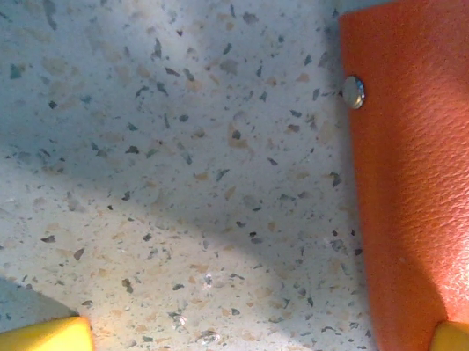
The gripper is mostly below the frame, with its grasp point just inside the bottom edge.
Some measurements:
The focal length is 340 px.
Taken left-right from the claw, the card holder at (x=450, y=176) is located 39 millimetres right.
